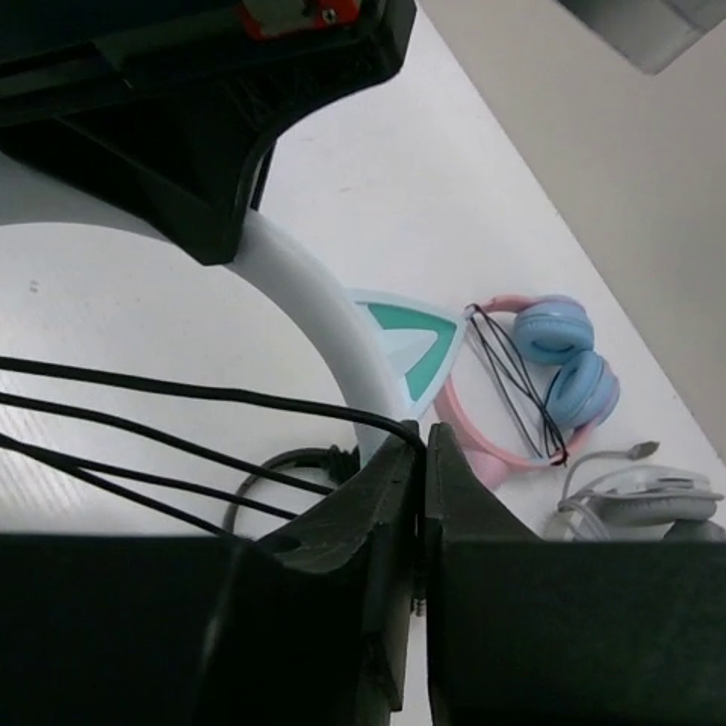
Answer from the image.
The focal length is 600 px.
[INFO] the teal cat ear at <419, 336> approach depth from the fingertips: 6.3 cm
[INFO] the teal cat ear at <419, 336> side-to-side offset from the fingertips: 0.5 cm left
